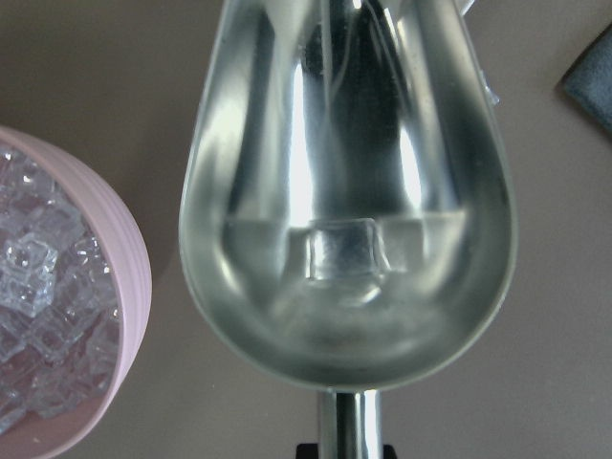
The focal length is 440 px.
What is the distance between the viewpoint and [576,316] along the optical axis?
314 millimetres

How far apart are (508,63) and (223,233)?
22.1 cm

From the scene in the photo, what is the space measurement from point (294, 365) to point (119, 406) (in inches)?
10.72

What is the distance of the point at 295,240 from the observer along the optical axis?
0.177 metres

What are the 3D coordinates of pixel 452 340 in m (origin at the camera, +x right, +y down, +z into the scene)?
(0.057, 0.044, 0.173)

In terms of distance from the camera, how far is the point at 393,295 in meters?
0.169

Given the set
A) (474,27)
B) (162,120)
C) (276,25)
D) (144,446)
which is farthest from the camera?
(144,446)

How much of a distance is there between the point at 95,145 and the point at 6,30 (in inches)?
3.80

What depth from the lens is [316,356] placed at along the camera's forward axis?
0.148 m

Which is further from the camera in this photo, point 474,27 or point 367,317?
point 474,27

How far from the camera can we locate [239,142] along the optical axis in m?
0.191

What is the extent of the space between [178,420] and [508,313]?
26.7 cm

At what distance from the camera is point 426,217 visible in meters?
0.189

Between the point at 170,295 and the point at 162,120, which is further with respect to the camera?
the point at 170,295

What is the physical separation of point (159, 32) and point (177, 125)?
6.2 cm

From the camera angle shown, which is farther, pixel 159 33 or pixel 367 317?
pixel 159 33

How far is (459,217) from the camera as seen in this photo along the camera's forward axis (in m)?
0.196

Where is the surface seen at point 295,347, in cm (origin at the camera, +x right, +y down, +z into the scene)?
(-0.4, 4.2, 15.6)

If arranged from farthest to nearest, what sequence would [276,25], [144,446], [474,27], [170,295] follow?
[144,446] → [170,295] → [474,27] → [276,25]

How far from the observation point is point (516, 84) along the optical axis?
0.286 m

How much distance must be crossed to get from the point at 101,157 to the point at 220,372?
0.598 ft

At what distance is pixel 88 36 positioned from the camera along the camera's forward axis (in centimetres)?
29.8

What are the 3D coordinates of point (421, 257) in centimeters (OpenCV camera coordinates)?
(4.8, 1.2, 18.5)
